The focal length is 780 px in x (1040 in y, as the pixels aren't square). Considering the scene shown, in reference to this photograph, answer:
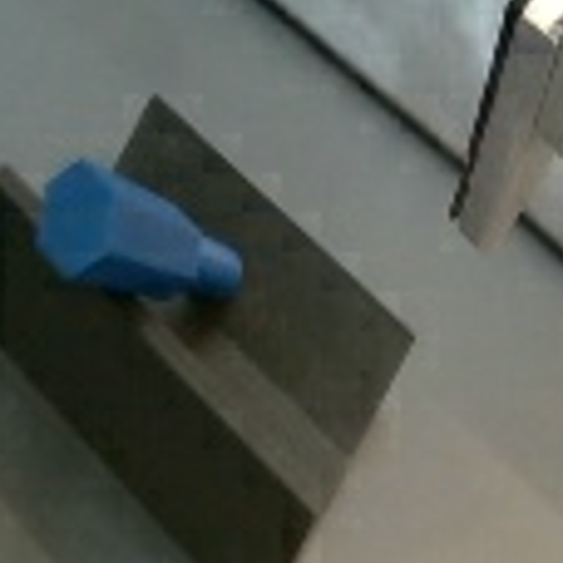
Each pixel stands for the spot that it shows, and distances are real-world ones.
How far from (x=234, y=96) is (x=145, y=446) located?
0.181 metres

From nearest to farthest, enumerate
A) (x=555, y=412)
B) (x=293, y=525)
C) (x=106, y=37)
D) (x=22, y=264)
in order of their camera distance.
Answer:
(x=293, y=525) → (x=22, y=264) → (x=555, y=412) → (x=106, y=37)

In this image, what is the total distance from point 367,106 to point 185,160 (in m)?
0.157

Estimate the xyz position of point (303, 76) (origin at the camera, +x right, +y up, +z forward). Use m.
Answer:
(0.012, 0.083, 0.410)

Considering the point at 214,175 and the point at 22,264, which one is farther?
the point at 214,175

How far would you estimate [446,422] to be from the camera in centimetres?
31.0

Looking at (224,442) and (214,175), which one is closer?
(224,442)

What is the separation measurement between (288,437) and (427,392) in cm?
7.3

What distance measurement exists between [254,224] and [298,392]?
1.89 inches

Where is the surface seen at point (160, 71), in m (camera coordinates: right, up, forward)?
(-0.059, 0.076, 0.368)

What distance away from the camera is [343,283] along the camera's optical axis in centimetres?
27.7

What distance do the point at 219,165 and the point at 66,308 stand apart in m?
0.080

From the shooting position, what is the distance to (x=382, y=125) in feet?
1.345

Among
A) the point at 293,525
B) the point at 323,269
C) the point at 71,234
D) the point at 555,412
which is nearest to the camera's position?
the point at 71,234

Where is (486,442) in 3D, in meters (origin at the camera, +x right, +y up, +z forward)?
(0.081, -0.047, 0.312)

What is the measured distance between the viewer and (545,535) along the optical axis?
0.296m

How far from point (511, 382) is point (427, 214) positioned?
7.8 cm

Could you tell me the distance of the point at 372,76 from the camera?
1.369 ft

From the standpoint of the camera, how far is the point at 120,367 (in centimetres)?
22.6

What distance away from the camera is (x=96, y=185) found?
0.188 metres

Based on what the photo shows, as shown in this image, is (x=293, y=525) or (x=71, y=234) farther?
(x=293, y=525)

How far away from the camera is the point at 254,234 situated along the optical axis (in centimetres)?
28.3

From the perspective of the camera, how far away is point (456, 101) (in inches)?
16.13
